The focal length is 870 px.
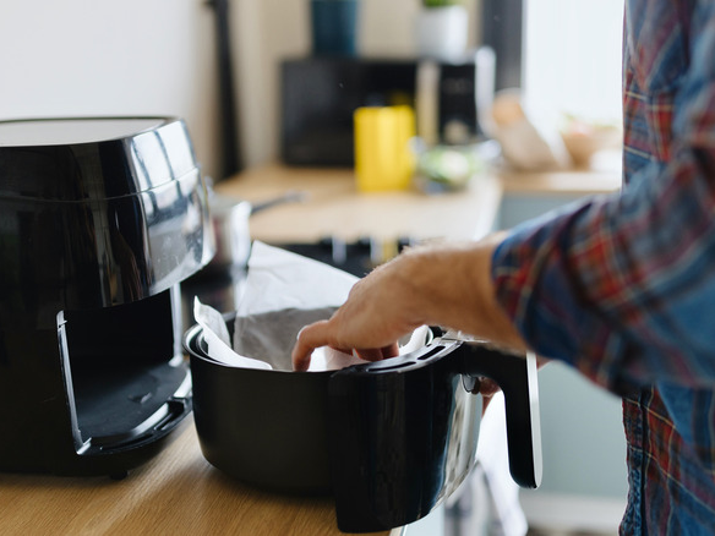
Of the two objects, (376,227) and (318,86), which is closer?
(376,227)

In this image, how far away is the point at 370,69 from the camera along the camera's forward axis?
2.30 m

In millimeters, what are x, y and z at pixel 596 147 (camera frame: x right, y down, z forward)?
(631, -318, 2299)

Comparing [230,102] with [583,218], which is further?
[230,102]

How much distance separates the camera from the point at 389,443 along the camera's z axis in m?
0.70

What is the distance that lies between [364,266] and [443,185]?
0.84 meters

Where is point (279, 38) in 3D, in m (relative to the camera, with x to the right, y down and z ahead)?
(-0.23, -0.69, 2.61)

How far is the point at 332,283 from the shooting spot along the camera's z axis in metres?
0.91

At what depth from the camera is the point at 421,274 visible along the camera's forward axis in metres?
0.63

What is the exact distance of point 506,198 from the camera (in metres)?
2.18

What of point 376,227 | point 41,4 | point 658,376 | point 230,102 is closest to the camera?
point 658,376

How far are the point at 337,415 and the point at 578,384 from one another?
5.10 ft

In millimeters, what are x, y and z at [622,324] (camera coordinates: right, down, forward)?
(158, 34, 519)

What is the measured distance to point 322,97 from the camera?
7.66ft

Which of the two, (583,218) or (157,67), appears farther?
(157,67)

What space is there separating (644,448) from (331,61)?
1.74 metres

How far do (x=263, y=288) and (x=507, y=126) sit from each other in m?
1.48

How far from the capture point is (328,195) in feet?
6.83

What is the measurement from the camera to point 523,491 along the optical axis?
91.6 inches

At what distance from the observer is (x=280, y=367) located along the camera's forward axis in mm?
854

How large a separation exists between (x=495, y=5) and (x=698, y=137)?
213cm

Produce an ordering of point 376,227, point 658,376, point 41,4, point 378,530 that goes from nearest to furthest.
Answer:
1. point 658,376
2. point 378,530
3. point 41,4
4. point 376,227

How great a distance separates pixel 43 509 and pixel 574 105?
87.6 inches
